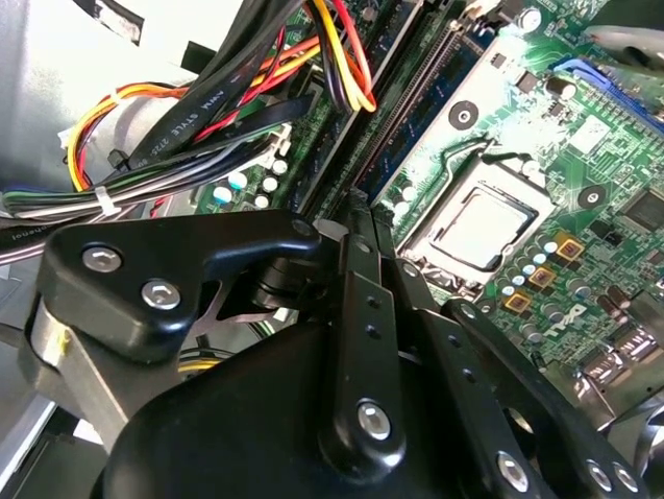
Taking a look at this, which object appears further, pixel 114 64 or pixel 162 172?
pixel 114 64

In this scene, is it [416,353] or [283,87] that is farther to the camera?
[283,87]

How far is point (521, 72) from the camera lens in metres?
0.156

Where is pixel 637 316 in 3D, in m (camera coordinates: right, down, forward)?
(0.165, 0.036, 0.222)

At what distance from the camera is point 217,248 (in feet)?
0.297

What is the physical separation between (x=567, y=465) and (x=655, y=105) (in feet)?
0.414

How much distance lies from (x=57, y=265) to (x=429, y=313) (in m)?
0.079

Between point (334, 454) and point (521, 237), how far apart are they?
0.527 feet

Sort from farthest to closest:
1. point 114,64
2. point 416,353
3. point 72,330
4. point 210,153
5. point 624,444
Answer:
1. point 624,444
2. point 114,64
3. point 210,153
4. point 416,353
5. point 72,330

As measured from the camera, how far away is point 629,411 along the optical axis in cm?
19.2

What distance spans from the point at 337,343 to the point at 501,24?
0.403ft

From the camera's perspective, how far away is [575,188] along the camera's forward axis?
183mm

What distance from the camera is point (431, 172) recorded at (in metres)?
0.177

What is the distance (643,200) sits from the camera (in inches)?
7.39

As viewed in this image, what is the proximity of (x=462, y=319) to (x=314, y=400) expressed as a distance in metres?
0.059

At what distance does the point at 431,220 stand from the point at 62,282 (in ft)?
0.492

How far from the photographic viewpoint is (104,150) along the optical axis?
0.185 meters

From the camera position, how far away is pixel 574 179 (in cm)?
18.1

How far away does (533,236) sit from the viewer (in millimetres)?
192

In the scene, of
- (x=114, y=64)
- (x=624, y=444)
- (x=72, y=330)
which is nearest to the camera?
(x=72, y=330)

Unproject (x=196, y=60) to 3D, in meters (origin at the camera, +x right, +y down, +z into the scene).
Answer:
(-0.037, -0.052, 0.112)

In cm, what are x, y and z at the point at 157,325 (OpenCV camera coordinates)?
(-2.8, 1.2, 6.6)

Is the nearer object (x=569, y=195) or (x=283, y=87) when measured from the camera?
(x=283, y=87)
